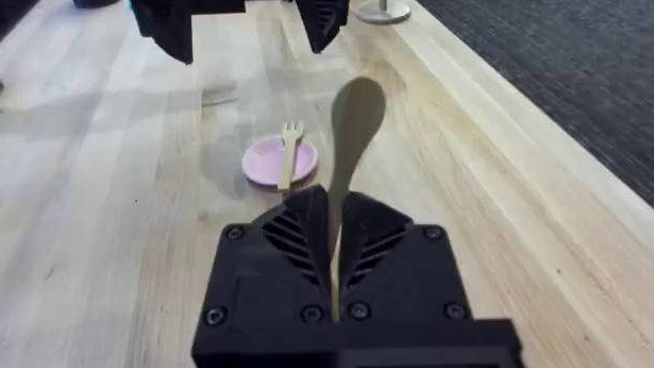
proximity winner the spot at (556, 235) vs the spot at (197, 204):
spot at (556, 235)
the spot at (267, 344) camera distance (inches):
3.9
the spot at (97, 127) camera distance (inches):
19.4
depth of the spot at (604, 180) (inches):
14.9
